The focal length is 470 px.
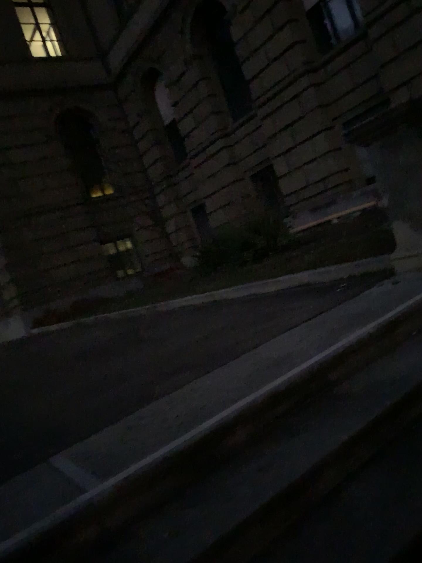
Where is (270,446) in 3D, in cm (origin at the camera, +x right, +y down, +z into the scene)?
(22, 62, 170)

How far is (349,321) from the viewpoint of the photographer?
98.6 inches

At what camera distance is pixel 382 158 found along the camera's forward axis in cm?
315

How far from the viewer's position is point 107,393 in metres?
2.90

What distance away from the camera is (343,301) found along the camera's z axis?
309cm

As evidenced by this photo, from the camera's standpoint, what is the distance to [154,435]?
181 centimetres

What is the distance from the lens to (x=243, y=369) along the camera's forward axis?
7.52ft

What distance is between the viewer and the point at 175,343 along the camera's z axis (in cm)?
387

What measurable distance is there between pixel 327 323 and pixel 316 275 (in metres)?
1.73

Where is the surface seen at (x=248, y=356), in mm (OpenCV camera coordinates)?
(206, 432, 2492)

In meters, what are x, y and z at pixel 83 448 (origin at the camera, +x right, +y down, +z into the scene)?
(-0.53, 0.72, 1.94)

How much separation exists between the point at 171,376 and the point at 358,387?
3.83 feet

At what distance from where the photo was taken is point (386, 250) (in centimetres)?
387

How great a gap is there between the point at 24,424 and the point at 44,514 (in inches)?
60.7

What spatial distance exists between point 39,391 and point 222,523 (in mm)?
2974

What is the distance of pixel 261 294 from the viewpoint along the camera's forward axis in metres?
4.68
